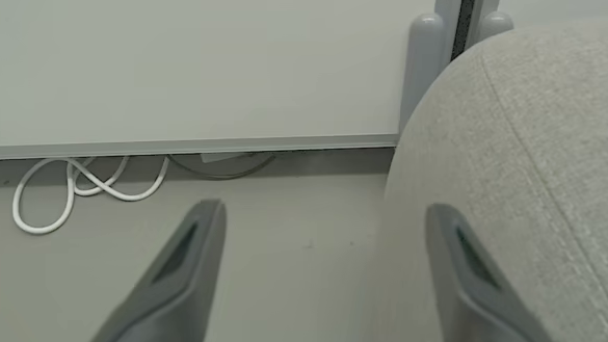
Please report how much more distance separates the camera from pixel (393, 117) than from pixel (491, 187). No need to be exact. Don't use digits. Forty-five centimetres.
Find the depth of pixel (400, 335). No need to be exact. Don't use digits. Twenty-seven centimetres.
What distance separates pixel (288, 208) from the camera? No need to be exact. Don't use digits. Sixty-eight centimetres.
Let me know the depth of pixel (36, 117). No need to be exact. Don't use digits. Sixty-four centimetres.
